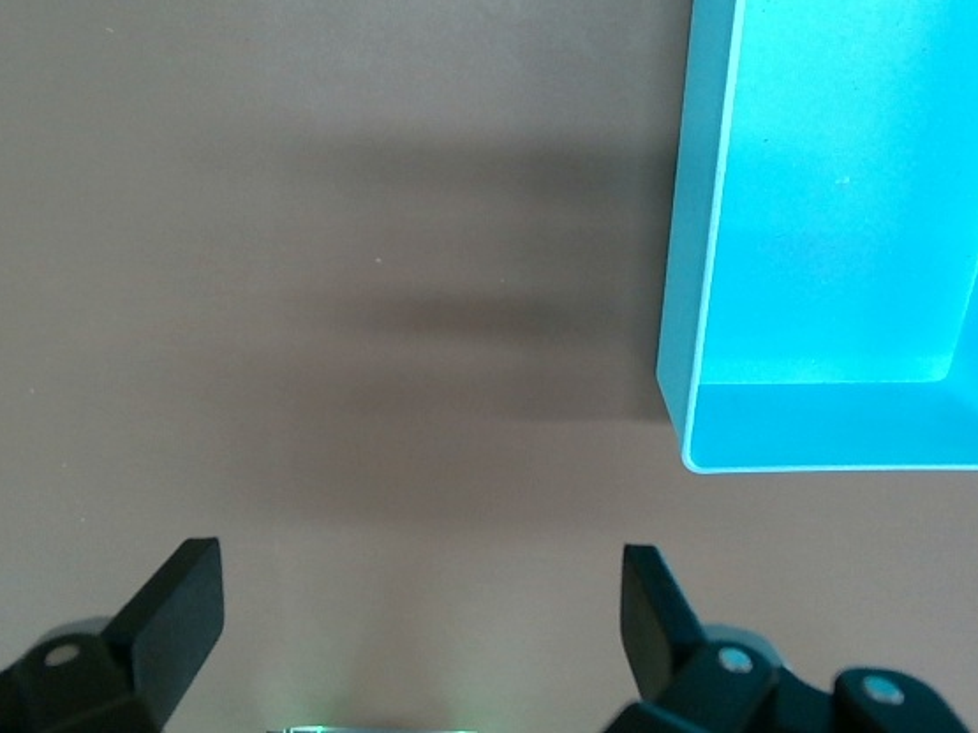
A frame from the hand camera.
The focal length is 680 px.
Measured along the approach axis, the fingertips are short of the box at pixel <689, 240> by 252 millimetres.
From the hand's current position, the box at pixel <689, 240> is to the right.
